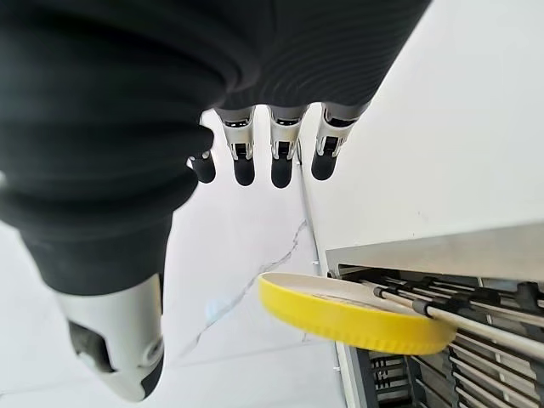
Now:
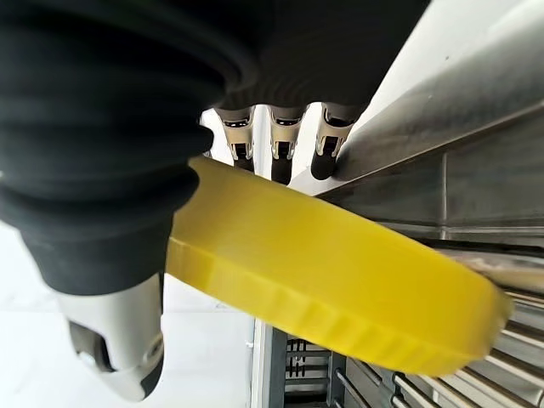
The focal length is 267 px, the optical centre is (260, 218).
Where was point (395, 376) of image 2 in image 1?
[445, 375]
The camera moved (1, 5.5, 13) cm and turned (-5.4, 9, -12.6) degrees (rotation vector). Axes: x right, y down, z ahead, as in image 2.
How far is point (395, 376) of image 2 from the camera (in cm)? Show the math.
In image 1: (445, 375)
Lens distortion: small
Without the rotation = (445, 375) rotated by (5.4, -9, 12.6) degrees = (351, 360)
Shift in x = 351 − 395 = -44 px
Pixels from centre = 351 − 260 = 91 px
Depth = (focal length × move right − pixels from centre × move ahead) / shift = (267 × 1 − 91 × 13) / (-44) = (267 − 1183) / (-44) = -916 / (-44) = 20.8 cm
